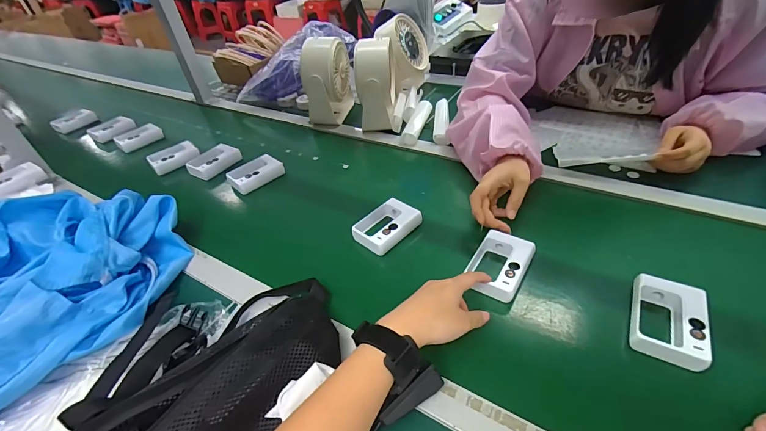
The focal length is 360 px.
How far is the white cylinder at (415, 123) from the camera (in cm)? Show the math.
Endpoints: (427, 100), (405, 144)
Physical span ≈ 11.3 cm
Span in pixels = sqrt((427 - 405)^2 + (144 - 100)^2) = 49 px
Depth = focal length * physical span / span in pixels = 360 * 11.3 / 49 = 83.0 cm
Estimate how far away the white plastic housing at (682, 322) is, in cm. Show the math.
Endpoints: (638, 275), (707, 369)
Physical span ≈ 12.9 cm
Span in pixels = sqrt((707 - 638)^2 + (369 - 275)^2) = 117 px
Depth = focal length * physical span / span in pixels = 360 * 12.9 / 117 = 39.7 cm
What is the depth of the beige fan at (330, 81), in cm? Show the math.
Endpoints: (321, 37), (331, 125)
Physical span ≈ 21.1 cm
Span in pixels = sqrt((331 - 321)^2 + (125 - 37)^2) = 89 px
Depth = focal length * physical span / span in pixels = 360 * 21.1 / 89 = 85.3 cm
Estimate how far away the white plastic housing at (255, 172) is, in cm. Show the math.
Endpoints: (231, 186), (281, 162)
Physical span ≈ 11.2 cm
Span in pixels = sqrt((281 - 231)^2 + (186 - 162)^2) = 55 px
Depth = focal length * physical span / span in pixels = 360 * 11.2 / 55 = 73.3 cm
